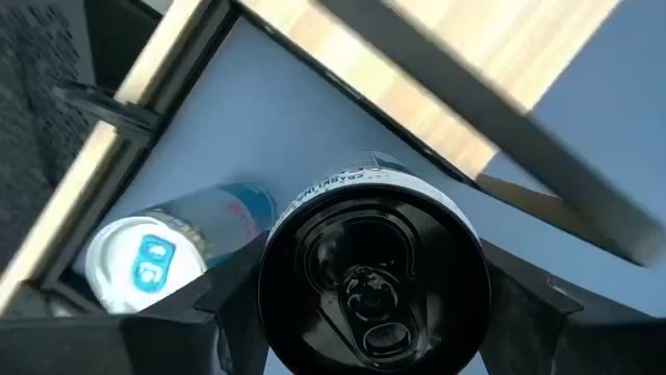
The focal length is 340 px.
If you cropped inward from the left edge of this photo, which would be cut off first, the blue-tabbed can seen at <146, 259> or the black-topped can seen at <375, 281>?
the blue-tabbed can

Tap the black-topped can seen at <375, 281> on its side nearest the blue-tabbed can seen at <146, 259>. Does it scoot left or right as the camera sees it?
right

